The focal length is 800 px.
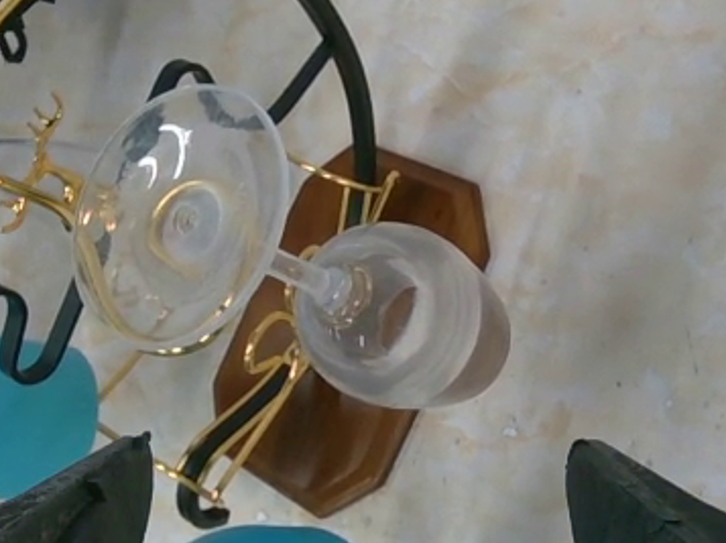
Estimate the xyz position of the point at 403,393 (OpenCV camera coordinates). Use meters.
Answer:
(0.014, 0.043, 0.275)

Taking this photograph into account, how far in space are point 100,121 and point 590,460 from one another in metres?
0.589

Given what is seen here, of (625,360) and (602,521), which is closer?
(602,521)

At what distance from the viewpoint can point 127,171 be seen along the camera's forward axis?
0.211 m

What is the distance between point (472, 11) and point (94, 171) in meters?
0.343

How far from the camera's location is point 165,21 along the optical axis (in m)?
0.632

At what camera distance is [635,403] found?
0.398 meters

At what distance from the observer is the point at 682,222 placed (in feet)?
1.340

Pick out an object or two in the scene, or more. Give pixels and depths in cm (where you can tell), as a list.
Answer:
- rack (354, 446): 45.2 cm
- clear glass (190, 220)

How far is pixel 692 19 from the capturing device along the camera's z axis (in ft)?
1.413

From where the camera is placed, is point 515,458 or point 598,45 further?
point 598,45

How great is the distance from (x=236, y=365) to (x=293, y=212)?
0.341ft

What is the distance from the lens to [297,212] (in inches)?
20.23

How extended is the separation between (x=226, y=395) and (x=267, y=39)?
0.252 m

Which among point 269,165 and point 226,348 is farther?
point 226,348

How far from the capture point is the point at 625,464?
4.92 inches

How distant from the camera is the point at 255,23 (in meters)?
0.586

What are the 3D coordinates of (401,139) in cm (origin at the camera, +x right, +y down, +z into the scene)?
(2.4, -8.1, 50.3)
